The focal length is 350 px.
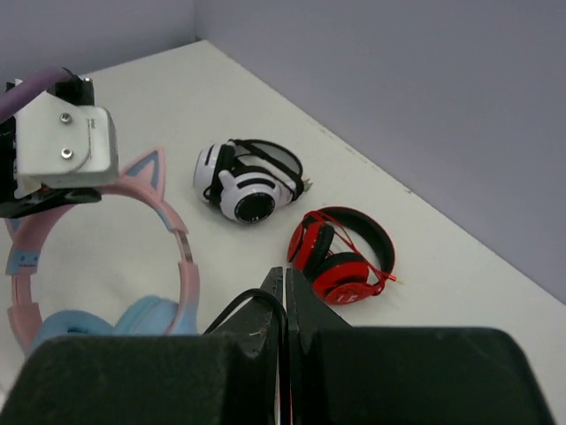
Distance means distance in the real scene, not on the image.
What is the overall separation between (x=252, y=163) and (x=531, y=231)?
0.509 m

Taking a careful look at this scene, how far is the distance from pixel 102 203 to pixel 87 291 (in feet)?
0.492

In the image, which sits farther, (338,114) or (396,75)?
(338,114)

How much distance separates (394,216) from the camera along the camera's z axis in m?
0.665

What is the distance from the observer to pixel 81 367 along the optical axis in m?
0.036

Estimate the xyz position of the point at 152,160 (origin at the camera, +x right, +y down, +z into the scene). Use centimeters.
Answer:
(-11.9, -4.8, 30.6)

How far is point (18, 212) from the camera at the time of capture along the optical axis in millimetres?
227

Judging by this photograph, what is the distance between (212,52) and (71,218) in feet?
1.824

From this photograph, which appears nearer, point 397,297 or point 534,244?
point 397,297

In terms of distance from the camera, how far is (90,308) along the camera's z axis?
1.475 ft

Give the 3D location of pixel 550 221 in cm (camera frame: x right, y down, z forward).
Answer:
(44.1, 1.1, 57.6)

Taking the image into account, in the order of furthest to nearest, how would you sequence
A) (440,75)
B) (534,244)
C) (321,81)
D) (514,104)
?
(321,81)
(534,244)
(440,75)
(514,104)

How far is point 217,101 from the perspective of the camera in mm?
756

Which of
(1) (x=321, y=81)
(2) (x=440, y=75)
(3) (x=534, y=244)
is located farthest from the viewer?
(1) (x=321, y=81)

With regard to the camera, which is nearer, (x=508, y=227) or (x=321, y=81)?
(x=508, y=227)

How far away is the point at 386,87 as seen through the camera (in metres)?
0.645

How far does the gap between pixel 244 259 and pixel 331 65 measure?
1.416ft

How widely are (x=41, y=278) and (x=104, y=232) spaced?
100 mm

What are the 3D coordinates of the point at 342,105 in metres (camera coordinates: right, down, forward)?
(0.116, -0.229, 0.729)

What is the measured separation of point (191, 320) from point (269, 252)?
10.18 inches

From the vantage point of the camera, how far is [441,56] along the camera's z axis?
0.556 meters

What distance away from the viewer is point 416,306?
55.7 cm

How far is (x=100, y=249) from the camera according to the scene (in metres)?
0.500
